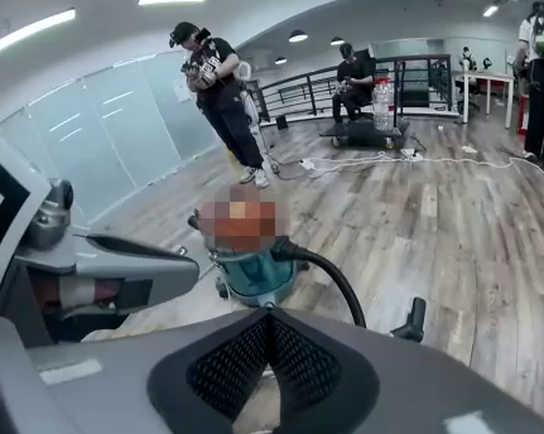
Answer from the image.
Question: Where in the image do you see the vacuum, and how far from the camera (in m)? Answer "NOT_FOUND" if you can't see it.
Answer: 251,264, 0.65m

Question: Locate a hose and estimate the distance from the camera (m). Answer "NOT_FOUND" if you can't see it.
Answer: 338,278, 0.58m

